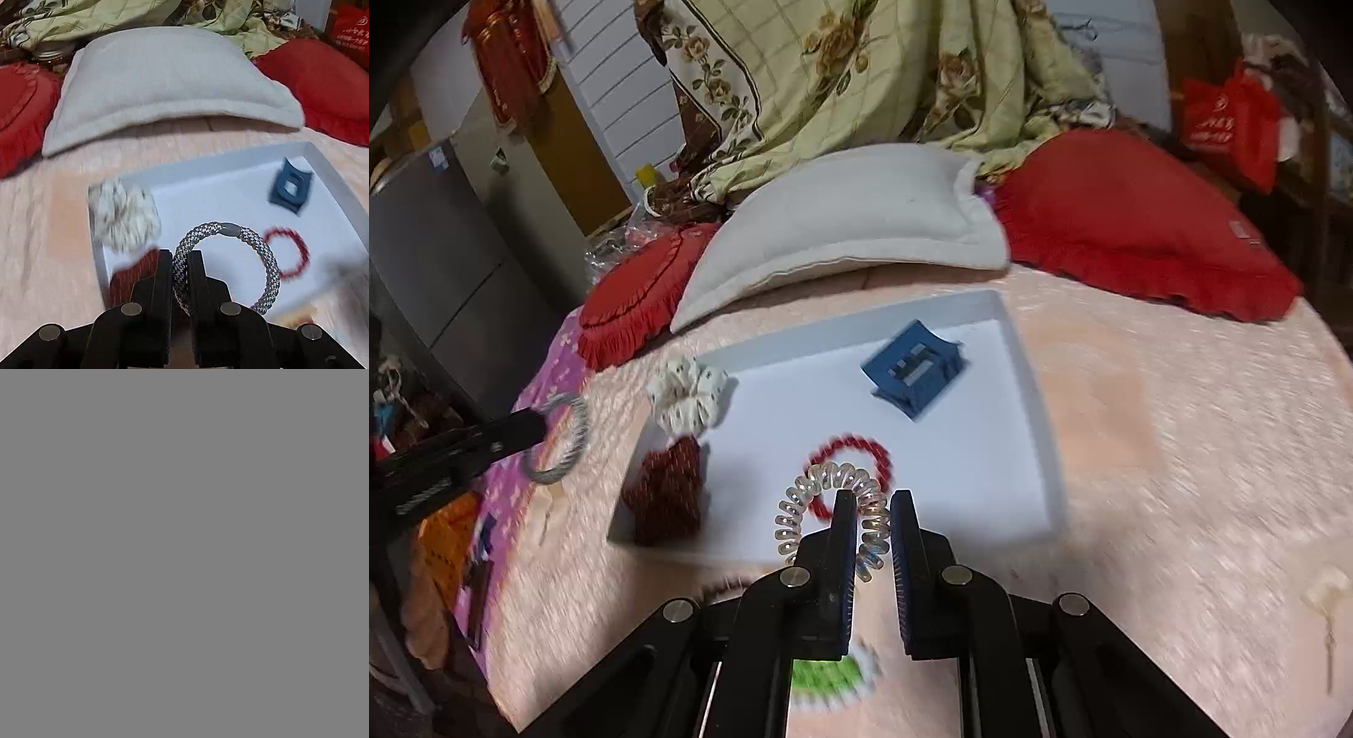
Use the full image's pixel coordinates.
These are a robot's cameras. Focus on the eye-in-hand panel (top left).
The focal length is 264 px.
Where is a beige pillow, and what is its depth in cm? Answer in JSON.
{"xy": [167, 84], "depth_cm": 36.1}
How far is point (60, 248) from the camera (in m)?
0.29
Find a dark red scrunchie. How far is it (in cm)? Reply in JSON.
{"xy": [133, 272], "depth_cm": 24.3}
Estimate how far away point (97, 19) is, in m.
0.62
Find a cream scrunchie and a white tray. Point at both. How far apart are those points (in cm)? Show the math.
Cream scrunchie: at (122, 212), depth: about 27.9 cm
White tray: at (334, 178), depth: about 34.1 cm
Difference in the image plane: about 29.6 cm
Depth difference = 34.1 - 27.9 = 6.2 cm
Straight-line distance = sqrt(difference in the image plane^2 + depth difference^2) = sqrt(29.6^2 + 6.2^2) = 30.2 cm
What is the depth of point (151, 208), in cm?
29.3
